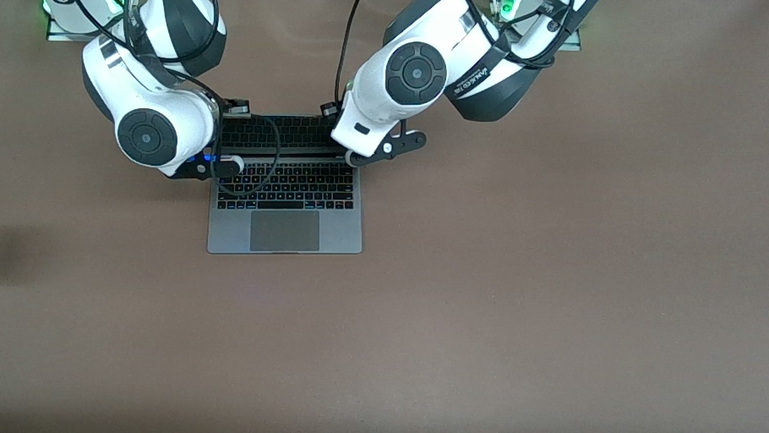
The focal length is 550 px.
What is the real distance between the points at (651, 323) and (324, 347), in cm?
62.5
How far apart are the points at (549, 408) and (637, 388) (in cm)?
17.1
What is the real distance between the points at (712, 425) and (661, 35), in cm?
84.1
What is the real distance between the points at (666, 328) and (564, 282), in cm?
20.2
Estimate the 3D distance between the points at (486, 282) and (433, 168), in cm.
25.9
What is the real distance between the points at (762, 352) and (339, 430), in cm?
80.9
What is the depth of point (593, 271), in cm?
108.1
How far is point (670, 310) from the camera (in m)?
1.058
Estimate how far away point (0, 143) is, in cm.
116.8
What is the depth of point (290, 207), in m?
1.110
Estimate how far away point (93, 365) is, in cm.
102.0
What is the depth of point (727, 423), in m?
0.993
